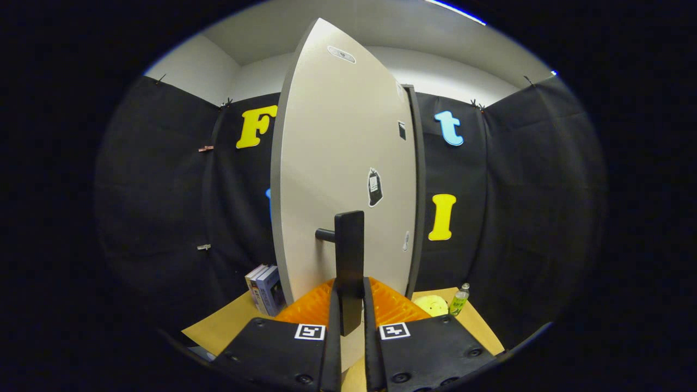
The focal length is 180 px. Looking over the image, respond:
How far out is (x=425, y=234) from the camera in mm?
909

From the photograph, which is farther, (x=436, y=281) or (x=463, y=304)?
(x=436, y=281)

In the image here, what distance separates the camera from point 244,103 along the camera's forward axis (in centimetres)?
82.3

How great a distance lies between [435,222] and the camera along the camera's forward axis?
89.9 cm

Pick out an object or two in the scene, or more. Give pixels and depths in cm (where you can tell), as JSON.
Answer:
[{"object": "little black bag", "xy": [374, 188]}, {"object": "white cap", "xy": [466, 286], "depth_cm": 49.8}, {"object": "light brown table", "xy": [223, 326]}, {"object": "big pale grey cabinet door", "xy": [337, 174]}, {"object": "dark frame strip", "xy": [418, 190], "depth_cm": 37.0}]

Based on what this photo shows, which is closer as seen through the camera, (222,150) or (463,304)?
(463,304)

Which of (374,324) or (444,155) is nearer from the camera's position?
(374,324)

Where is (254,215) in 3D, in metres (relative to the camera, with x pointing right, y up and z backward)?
(-0.521, -0.074, -0.846)

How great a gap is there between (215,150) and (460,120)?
1512 mm

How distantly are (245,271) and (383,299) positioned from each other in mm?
1074

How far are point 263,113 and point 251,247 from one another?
0.884m

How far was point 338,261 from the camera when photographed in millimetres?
115

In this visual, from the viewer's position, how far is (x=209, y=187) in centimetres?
81.7

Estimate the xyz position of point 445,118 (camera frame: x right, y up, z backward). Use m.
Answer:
(0.539, 0.565, -0.834)

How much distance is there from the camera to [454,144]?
2.767 ft

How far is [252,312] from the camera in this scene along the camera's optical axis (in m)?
0.545

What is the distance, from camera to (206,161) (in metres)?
0.802

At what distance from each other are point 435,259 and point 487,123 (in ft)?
3.349
